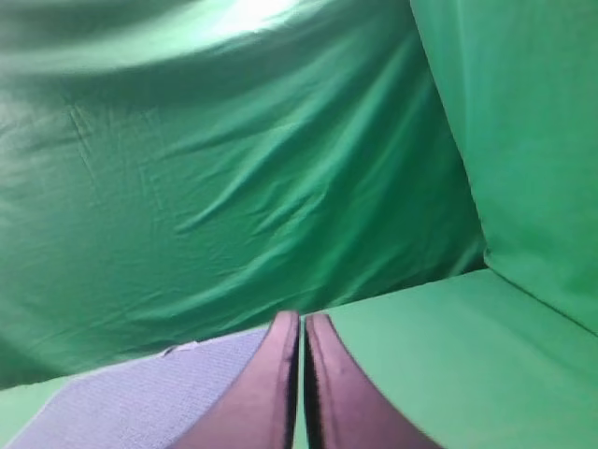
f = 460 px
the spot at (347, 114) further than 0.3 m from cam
yes
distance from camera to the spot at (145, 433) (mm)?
545 mm
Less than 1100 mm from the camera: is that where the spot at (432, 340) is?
yes
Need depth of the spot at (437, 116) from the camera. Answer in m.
0.701 m
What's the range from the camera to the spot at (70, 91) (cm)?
72.4 cm
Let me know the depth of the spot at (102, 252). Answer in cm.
78.7 cm
